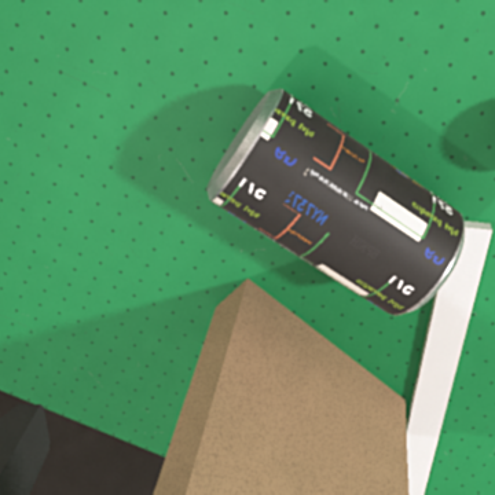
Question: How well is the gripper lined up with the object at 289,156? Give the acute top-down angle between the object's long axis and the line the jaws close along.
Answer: 33 deg

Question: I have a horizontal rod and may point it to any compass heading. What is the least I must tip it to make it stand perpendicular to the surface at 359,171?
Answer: 27 deg

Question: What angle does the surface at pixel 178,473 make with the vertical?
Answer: 0 deg

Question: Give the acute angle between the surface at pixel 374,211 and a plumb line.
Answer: 51 deg

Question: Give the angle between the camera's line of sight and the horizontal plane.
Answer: 56 deg

